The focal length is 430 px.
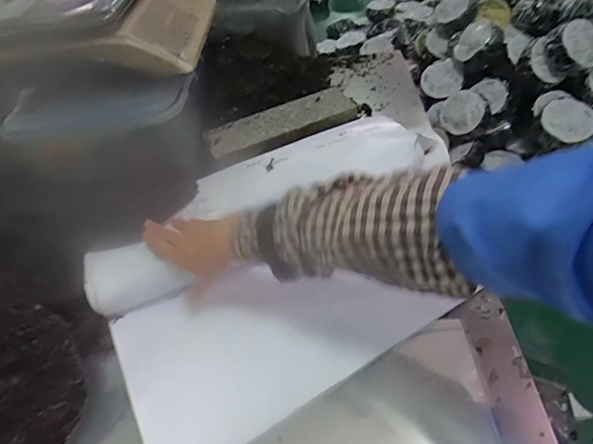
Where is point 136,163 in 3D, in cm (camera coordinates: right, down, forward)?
(-28.3, -10.4, 78.2)

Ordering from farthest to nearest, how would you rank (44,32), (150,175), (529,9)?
(529,9) > (150,175) > (44,32)

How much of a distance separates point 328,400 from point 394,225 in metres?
0.248

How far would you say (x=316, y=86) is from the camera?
0.961 meters

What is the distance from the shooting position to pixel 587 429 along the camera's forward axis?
960 millimetres

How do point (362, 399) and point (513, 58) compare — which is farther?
point (513, 58)

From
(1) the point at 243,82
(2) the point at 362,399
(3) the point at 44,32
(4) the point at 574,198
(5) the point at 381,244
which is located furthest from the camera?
(1) the point at 243,82

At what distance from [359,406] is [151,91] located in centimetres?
56.8

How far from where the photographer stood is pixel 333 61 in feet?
3.478

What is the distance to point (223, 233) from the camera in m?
0.495

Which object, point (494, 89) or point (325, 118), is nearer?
point (325, 118)

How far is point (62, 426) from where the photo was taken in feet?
1.547

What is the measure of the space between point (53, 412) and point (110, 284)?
0.583 ft

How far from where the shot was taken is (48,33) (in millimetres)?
664

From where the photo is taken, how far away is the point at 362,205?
36.6cm

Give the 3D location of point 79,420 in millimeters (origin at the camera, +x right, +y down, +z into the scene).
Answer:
(-232, 214, 477)

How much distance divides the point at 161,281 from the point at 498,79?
4.706 ft

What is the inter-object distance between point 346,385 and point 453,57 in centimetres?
153.7

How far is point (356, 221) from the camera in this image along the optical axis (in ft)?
1.187

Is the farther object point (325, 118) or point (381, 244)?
point (325, 118)

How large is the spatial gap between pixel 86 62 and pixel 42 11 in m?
0.191

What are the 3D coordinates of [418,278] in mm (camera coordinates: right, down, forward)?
(98, 46, 340)

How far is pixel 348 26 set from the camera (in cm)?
256.3
